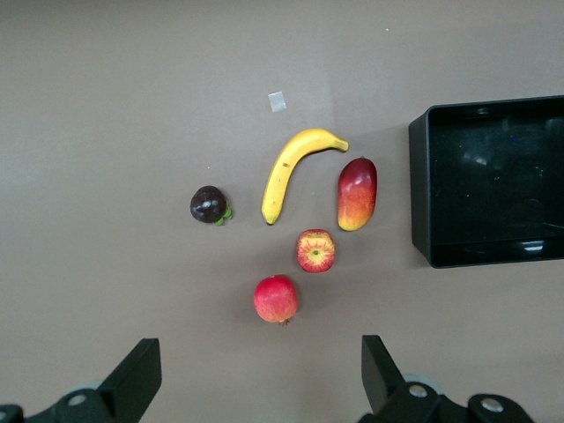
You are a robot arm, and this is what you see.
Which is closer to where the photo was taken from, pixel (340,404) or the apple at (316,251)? apple at (316,251)
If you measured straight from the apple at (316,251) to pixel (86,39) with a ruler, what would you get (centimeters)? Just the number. 52.3
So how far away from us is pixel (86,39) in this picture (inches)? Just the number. 22.4
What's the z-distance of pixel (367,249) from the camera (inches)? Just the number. 24.1
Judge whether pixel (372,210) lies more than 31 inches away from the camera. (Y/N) N
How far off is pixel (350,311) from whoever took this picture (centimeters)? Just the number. 62.8
